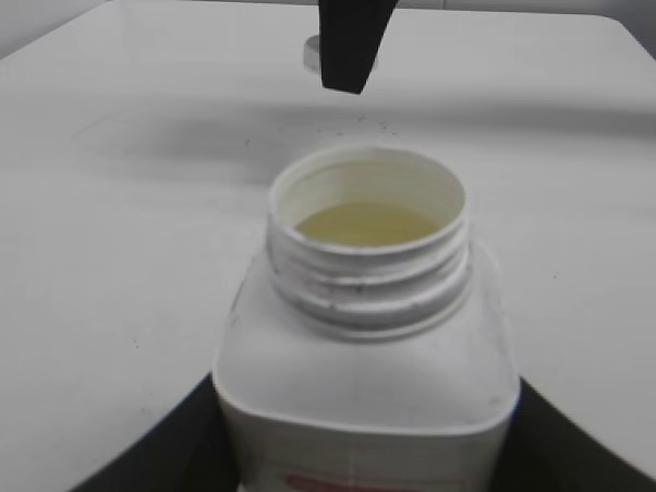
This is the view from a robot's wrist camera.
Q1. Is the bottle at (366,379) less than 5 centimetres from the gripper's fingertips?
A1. yes

